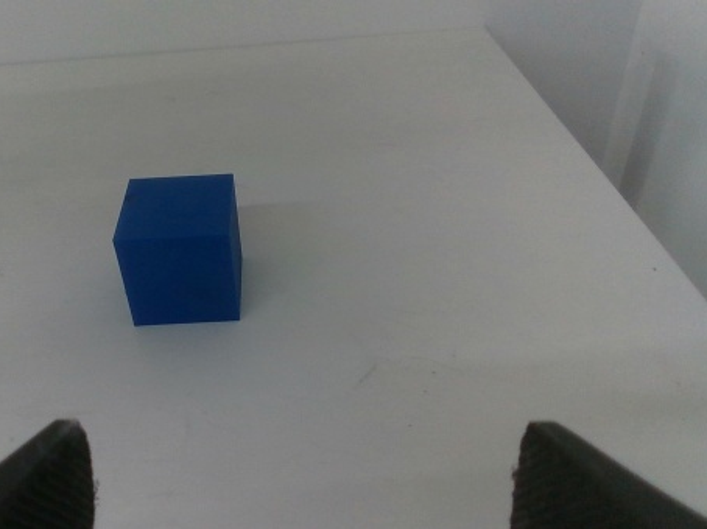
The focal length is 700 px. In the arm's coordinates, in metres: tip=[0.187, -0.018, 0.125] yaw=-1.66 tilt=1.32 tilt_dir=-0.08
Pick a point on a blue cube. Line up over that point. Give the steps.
Blue cube: at (179, 248)
Spot straight below the gripper: below the image
Error right in the image: about -0.048 m
Error up in the image: about 0.178 m
Image right, in the arm's axes = (cos(yaw), sin(yaw)) = (cos(-1.66), sin(-1.66)) = (-0.089, -0.996)
Image up, in the arm's axes = (-sin(yaw), cos(yaw)) = (0.996, -0.089)
Move = error right * image right + error up * image up = -0.048 * (-0.089, -0.996) + 0.178 * (0.996, -0.089) = (0.182, 0.032) m
Target = tip + move = (0.187, -0.018) + (0.182, 0.032) = (0.369, 0.014) m
Distance to move = sqrt(0.182^2 + 0.032^2) = 0.185 m
Lined up before the move (within 0.02 m)? 0.185 >= 0.02, so no
